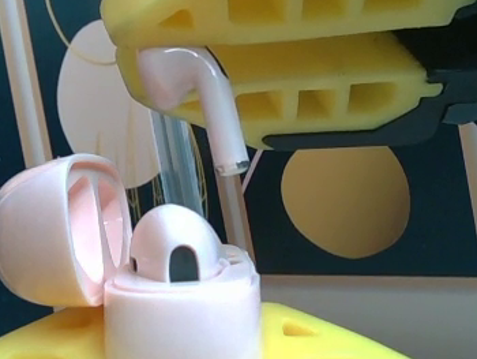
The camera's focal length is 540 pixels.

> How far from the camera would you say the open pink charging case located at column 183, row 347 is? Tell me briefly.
Looks like 61 mm.
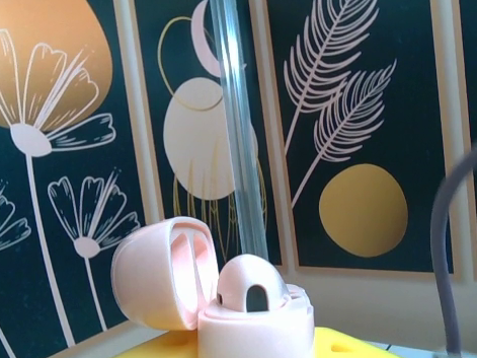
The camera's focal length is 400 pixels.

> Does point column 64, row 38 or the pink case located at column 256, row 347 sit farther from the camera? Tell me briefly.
Point column 64, row 38 is deeper.
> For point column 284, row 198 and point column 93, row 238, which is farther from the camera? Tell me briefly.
It would be point column 284, row 198.
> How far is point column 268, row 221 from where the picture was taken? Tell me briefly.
Point column 268, row 221 sits about 895 mm away.
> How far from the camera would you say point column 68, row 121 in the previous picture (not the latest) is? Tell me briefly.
Roughly 691 mm.
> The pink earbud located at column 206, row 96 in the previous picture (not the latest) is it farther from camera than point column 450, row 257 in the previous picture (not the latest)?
No
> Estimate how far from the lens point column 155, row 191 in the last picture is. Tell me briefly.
Roughly 721 mm from the viewpoint.
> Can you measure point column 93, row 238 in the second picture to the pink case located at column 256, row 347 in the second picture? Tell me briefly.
I get 606 mm.
